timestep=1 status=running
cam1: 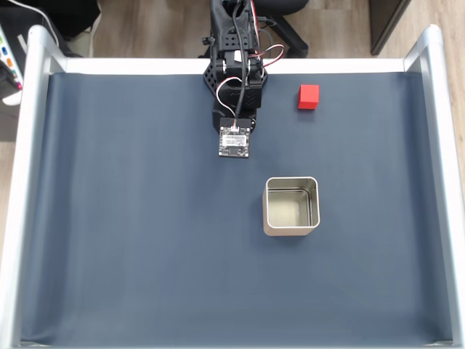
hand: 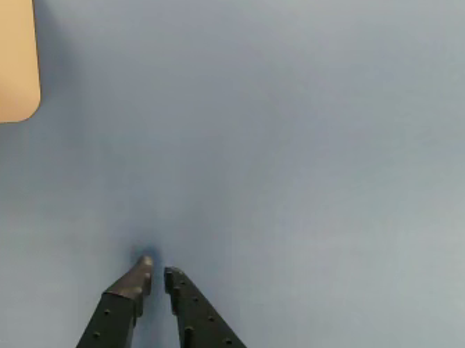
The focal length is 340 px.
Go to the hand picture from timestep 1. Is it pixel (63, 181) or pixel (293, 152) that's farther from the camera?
Pixel (293, 152).

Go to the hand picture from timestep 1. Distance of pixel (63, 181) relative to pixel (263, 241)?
9.8 cm.

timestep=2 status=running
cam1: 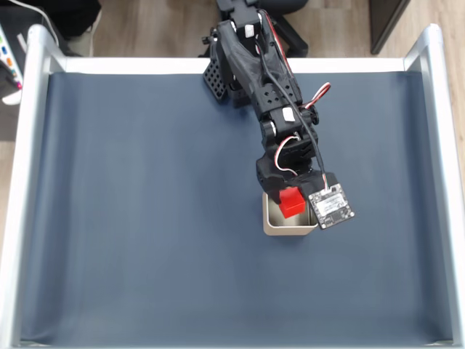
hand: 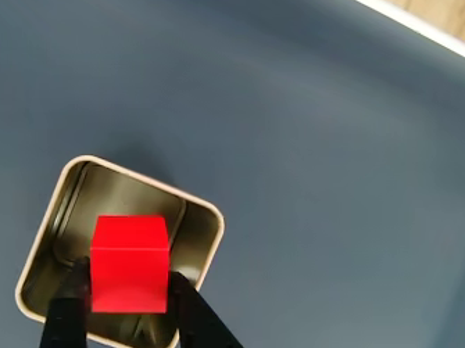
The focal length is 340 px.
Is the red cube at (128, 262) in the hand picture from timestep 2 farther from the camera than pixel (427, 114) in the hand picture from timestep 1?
No.

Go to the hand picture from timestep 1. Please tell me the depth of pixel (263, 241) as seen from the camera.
16.6 cm.

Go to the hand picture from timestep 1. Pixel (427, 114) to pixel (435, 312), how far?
9.2 cm.

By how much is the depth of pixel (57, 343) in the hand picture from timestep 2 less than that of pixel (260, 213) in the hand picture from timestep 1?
7.8 cm.

